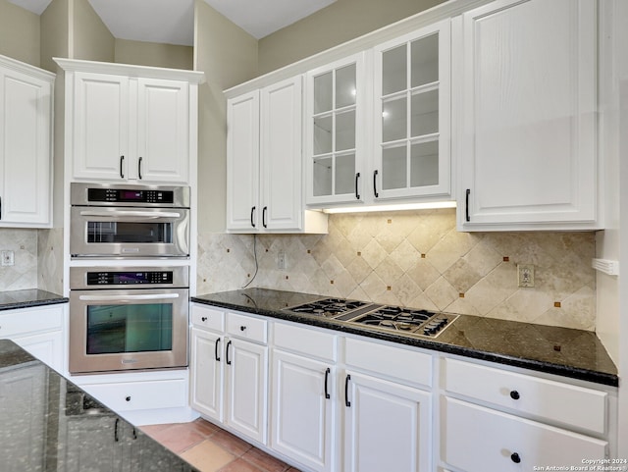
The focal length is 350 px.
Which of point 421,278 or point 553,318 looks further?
point 421,278

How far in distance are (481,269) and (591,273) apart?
0.48m

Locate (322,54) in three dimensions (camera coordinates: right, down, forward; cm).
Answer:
(5, -114, 216)

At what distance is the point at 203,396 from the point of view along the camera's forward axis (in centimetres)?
241

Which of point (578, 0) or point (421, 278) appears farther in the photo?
point (421, 278)

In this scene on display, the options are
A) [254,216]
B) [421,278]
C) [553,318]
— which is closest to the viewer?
[553,318]

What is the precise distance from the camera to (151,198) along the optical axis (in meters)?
2.45

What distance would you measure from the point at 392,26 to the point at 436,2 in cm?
58

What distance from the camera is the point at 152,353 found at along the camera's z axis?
243 cm

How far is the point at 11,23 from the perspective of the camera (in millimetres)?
2637

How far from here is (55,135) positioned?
2.52 m

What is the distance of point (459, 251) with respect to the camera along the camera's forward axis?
78.4 inches

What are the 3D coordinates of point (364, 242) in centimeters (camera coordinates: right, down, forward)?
(35, 5, 236)

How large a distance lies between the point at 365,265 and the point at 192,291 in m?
1.27

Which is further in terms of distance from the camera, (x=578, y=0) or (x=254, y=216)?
(x=254, y=216)

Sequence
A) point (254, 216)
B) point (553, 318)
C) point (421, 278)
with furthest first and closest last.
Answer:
point (254, 216)
point (421, 278)
point (553, 318)

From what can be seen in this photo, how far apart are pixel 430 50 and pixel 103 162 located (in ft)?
7.14

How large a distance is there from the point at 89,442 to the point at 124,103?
7.80 ft

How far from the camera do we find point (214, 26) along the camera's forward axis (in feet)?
8.93

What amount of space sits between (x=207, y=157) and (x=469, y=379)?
224cm

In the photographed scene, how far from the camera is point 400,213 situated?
2.20 m

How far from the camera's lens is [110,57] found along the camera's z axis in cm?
295

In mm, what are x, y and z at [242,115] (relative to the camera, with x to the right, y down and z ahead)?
(-536, -909, 2600)
